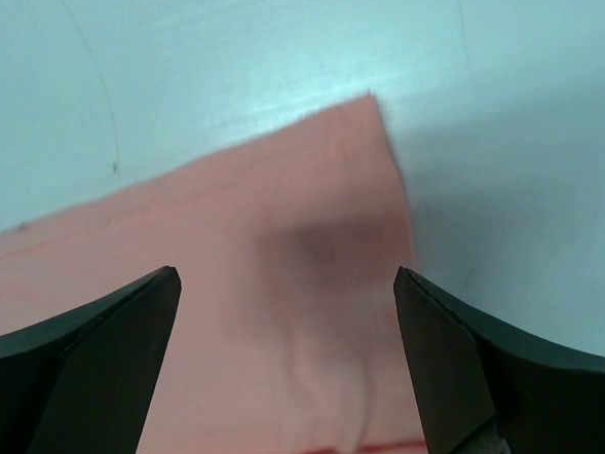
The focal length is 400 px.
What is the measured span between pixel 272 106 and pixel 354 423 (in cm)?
18.9

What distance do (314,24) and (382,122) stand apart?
5.8 centimetres

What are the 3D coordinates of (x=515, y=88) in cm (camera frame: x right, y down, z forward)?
(9.7, -6.3, 18.3)

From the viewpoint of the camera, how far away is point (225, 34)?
20.7 centimetres

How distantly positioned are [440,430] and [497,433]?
3.2 centimetres

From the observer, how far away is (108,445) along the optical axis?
0.314 feet

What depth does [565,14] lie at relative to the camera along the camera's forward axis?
17.4cm

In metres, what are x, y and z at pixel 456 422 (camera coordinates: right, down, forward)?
(0.036, 0.045, 0.091)

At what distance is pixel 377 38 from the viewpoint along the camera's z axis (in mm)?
192

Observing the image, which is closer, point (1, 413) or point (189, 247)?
point (1, 413)

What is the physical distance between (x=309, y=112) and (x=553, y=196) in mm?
125

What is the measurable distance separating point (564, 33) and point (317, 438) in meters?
0.25

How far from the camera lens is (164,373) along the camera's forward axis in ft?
0.85

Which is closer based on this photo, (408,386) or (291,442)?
(408,386)

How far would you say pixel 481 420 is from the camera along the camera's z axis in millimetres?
79

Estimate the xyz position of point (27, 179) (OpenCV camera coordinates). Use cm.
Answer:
(-17.4, -3.0, 25.2)

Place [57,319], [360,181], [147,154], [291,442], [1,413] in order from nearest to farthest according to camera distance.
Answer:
[1,413] < [57,319] < [360,181] < [147,154] < [291,442]

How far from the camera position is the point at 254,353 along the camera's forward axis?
0.798 ft

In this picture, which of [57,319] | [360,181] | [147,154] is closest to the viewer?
[57,319]

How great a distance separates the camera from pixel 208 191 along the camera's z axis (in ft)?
0.74

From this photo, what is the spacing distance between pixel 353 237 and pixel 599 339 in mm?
133

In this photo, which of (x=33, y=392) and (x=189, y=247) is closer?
(x=33, y=392)

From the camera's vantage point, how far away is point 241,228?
0.23m
